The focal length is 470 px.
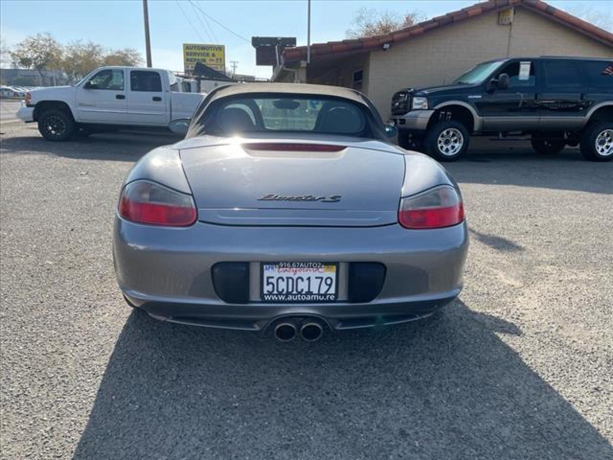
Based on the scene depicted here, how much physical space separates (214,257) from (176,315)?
0.37 m

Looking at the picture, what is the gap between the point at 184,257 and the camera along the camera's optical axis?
200 centimetres

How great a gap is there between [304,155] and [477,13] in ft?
38.9

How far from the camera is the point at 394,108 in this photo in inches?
424

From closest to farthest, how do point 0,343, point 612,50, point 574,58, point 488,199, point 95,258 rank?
point 0,343 → point 95,258 → point 488,199 → point 574,58 → point 612,50

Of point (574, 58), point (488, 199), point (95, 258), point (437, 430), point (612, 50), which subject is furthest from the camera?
point (612, 50)

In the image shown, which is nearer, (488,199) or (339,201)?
(339,201)

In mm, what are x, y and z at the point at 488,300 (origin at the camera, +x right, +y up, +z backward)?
(1273, -489, -3264)

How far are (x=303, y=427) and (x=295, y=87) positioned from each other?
247cm

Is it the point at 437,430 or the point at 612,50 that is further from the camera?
the point at 612,50

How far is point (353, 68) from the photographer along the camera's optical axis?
14.7 m

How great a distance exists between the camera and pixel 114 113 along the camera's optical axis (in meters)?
11.9

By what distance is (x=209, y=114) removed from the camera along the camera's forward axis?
3.21m

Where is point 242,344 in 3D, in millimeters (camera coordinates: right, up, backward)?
(-354, -639, -2604)

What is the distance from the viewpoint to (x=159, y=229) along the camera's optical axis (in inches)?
81.0

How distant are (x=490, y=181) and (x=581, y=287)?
4889 millimetres

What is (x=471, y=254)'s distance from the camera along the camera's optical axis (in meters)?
4.16

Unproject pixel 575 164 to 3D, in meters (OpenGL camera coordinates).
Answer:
(5.95, 1.45, -10.33)

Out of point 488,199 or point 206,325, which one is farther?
point 488,199

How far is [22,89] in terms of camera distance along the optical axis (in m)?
57.7

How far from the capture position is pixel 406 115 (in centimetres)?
981

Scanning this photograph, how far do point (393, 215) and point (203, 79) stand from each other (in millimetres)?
27993

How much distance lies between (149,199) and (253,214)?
0.50 meters
